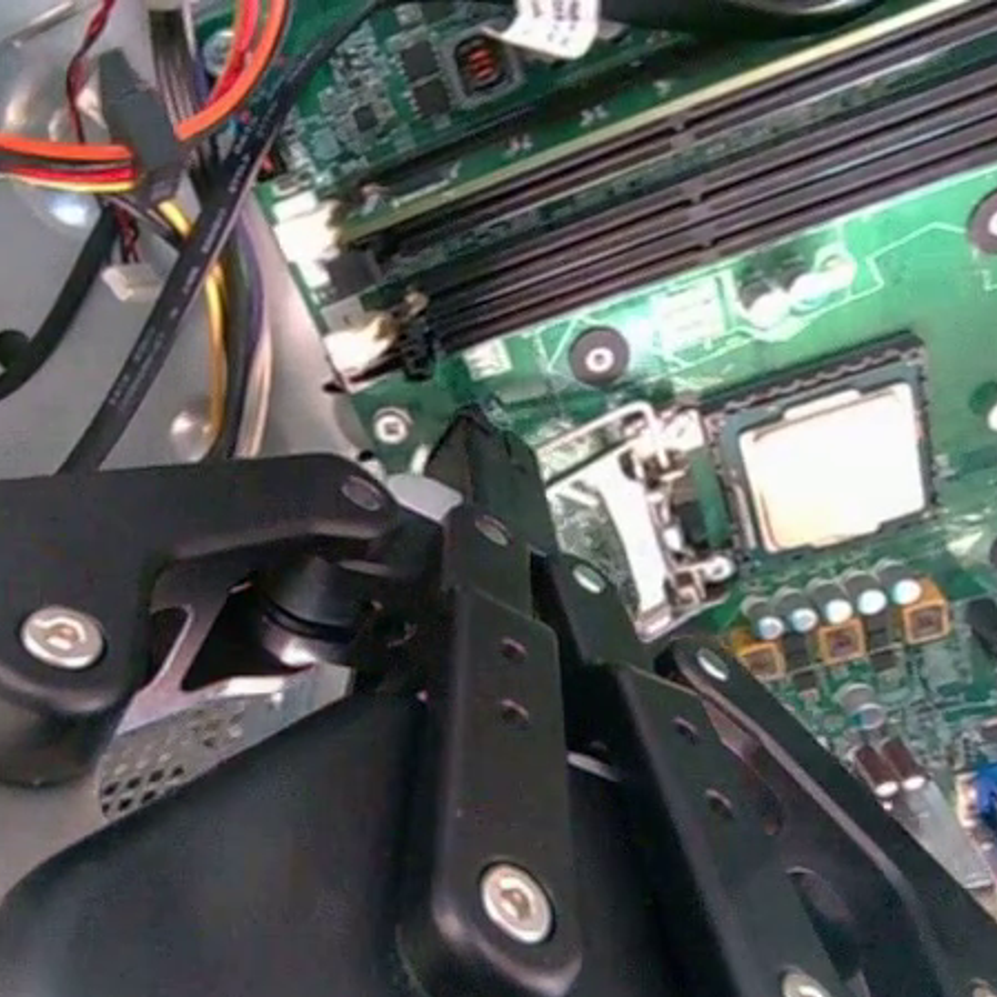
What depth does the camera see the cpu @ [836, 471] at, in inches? Roughly 7.1 in.
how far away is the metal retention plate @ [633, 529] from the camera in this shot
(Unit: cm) Roughly 19.1 cm.
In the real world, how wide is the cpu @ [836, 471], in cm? Roughly 3.5 cm.
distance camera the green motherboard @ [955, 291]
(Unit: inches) Roughly 6.5 in.
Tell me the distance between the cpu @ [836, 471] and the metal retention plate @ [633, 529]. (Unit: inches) Roughly 1.7 in.
